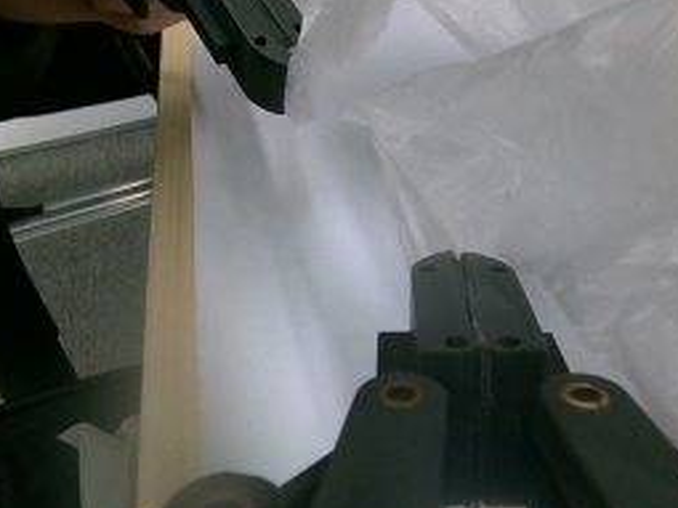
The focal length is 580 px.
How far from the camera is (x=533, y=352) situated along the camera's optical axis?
7.7cm

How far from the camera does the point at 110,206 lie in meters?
1.338

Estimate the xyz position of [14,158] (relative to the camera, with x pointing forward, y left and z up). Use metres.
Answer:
(1.523, 0.795, 0.235)

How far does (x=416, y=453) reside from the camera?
0.196 ft

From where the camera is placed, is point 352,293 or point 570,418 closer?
point 570,418

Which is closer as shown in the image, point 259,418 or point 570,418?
point 570,418

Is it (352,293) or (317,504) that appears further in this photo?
(352,293)

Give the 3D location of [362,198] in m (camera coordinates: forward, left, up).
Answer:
(0.236, -0.010, 0.023)

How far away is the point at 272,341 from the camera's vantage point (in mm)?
200

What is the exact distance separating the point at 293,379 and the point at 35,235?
1.289 meters

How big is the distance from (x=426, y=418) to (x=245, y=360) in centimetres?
14.1

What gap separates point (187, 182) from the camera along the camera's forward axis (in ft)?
0.890

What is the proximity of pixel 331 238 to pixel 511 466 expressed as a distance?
15.4 cm

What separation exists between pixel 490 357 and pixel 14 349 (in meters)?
0.450

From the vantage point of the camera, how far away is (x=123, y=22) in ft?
0.820

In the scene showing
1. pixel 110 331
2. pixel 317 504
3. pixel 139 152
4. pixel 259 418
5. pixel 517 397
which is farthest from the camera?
pixel 139 152

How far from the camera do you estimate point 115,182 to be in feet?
4.572

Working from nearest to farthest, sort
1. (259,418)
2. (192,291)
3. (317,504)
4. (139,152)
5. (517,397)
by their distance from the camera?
(317,504) → (517,397) → (259,418) → (192,291) → (139,152)

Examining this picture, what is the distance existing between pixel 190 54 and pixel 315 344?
8.53 inches

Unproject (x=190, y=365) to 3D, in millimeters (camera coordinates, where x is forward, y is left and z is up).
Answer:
(208, 51, -39)

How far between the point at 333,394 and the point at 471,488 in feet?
0.349

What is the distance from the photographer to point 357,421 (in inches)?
2.60

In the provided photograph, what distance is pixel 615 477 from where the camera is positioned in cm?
5.4
